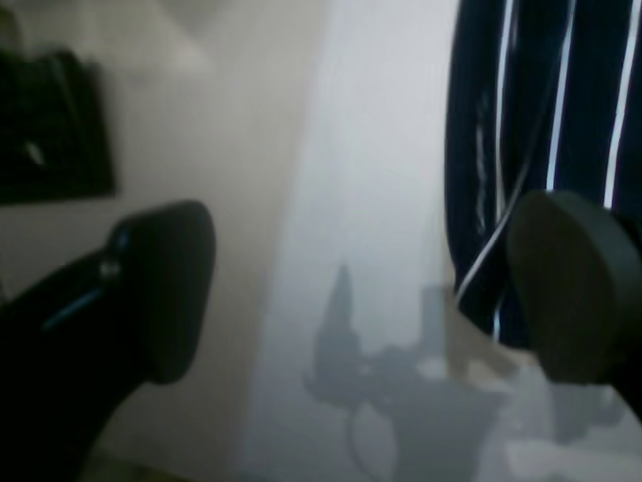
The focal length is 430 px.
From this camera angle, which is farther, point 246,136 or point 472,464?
point 246,136

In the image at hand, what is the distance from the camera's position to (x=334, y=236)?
11.81 inches

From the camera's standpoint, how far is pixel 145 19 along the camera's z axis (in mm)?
412

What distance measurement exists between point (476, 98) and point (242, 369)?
291mm

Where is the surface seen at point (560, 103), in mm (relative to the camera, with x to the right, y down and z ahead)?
(105, -60, 177)

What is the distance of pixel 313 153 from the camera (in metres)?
0.305

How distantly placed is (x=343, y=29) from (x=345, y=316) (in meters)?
0.188

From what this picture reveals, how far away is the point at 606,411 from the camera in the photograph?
19.2 centimetres

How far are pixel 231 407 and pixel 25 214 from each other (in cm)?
39.6

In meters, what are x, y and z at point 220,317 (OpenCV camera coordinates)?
(-0.086, 0.068, 0.393)

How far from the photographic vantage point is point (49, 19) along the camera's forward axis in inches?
20.40

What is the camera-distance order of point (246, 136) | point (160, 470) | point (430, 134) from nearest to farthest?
point (430, 134), point (246, 136), point (160, 470)

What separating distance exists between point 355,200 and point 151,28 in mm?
268

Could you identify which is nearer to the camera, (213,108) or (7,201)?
(213,108)

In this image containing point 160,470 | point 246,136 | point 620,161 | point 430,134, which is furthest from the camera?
point 160,470

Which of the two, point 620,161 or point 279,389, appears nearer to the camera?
point 620,161

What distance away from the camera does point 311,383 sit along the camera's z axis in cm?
32.9

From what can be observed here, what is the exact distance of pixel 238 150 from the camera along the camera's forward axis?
355 mm

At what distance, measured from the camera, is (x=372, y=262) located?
0.280m

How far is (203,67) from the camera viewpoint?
1.217 feet

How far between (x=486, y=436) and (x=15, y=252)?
644 mm

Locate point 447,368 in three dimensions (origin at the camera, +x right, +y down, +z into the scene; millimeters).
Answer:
(76, 77, 249)

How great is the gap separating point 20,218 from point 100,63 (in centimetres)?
26.2
